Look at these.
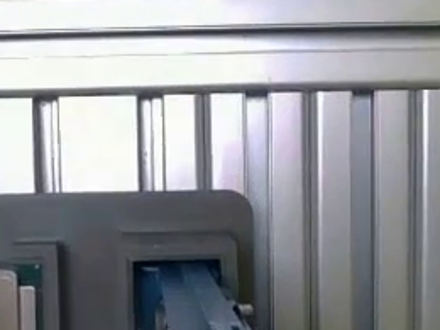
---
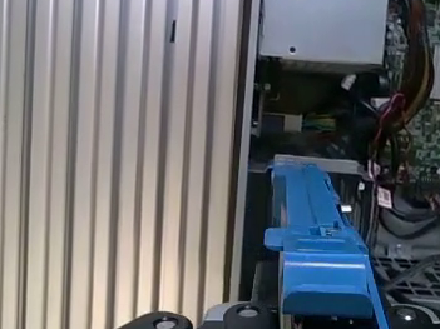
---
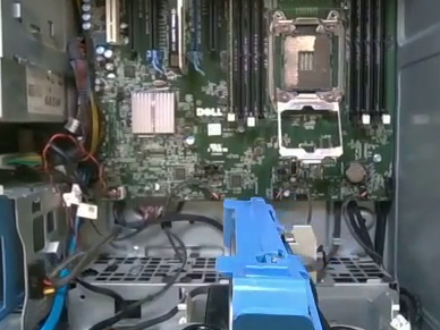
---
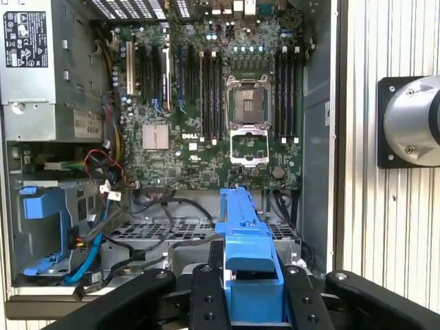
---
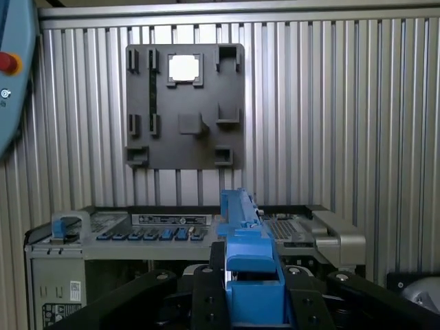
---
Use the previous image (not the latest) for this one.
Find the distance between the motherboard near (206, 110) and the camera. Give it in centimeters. 46.4 cm
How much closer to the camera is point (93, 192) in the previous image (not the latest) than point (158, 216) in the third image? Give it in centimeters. 6.8 cm
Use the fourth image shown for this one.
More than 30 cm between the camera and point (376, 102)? yes
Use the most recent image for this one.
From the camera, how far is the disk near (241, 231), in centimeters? 12.6 cm
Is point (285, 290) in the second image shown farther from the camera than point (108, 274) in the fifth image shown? no
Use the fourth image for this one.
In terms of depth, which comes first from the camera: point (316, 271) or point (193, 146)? point (316, 271)
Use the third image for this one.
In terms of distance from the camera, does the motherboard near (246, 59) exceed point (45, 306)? yes
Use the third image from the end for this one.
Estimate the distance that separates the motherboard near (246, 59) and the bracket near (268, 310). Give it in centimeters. 38.3 cm
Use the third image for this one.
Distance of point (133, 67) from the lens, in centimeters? 46.8 cm
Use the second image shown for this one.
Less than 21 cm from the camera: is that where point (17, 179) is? no
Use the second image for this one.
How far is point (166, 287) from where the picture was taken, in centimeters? 46.4 cm
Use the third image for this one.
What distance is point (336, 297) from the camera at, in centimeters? 39.6 cm
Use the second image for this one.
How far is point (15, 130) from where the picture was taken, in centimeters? 47.3 cm
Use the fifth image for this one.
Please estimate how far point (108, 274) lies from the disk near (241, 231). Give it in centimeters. 34.9 cm
